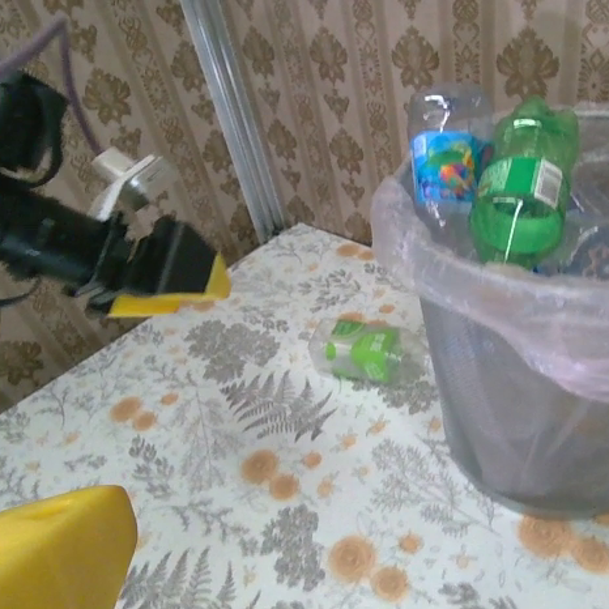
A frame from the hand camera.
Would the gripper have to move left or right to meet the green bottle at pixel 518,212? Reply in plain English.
Relative to the end effector, the green bottle at pixel 518,212 falls on the right.
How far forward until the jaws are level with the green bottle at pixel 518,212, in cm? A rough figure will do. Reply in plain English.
Along where the gripper points, the separation between its tips and the green bottle at pixel 518,212 is 25 cm.
